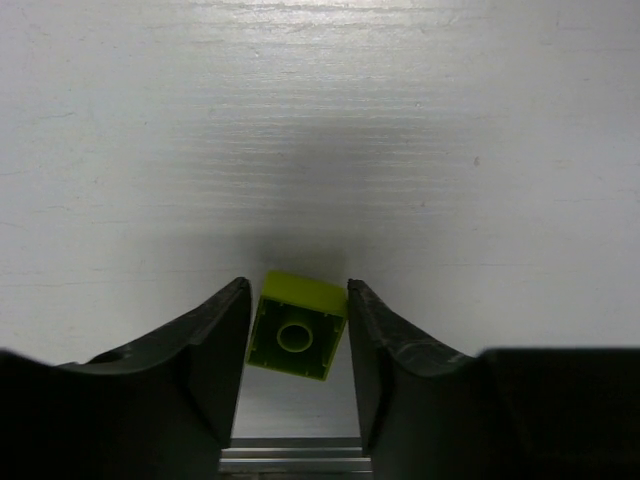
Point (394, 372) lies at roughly 2.7 inches from the camera.
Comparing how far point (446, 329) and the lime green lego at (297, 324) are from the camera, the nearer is the lime green lego at (297, 324).
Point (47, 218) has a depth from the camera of 5.9 inches.
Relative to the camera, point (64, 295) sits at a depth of 6.5 inches.
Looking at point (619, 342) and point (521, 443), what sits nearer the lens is point (521, 443).
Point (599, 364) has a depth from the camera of 1.3 inches.
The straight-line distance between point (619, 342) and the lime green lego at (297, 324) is 5.6 inches.
